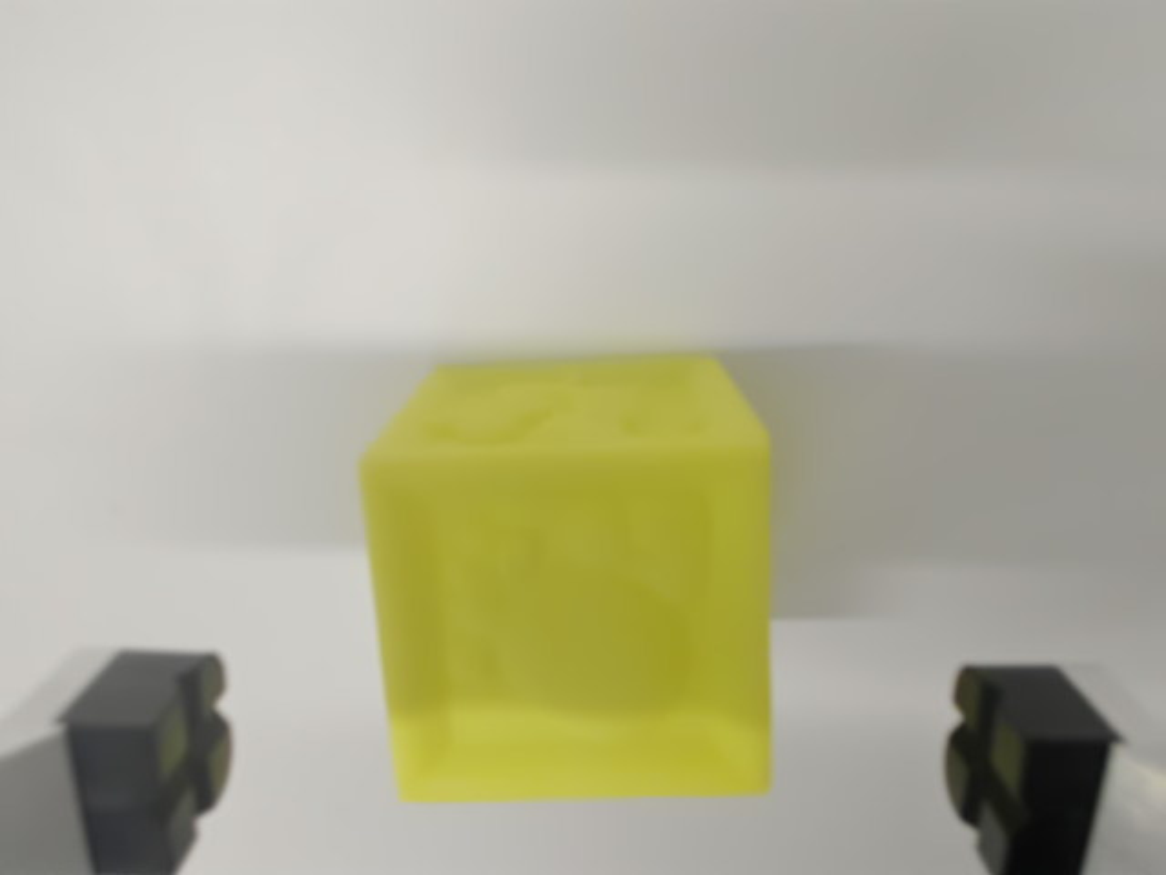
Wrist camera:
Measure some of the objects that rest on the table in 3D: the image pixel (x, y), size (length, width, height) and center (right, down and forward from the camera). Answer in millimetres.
- yellow cube: [569, 562], [55, 55, 50], [-1, 19, 151] mm

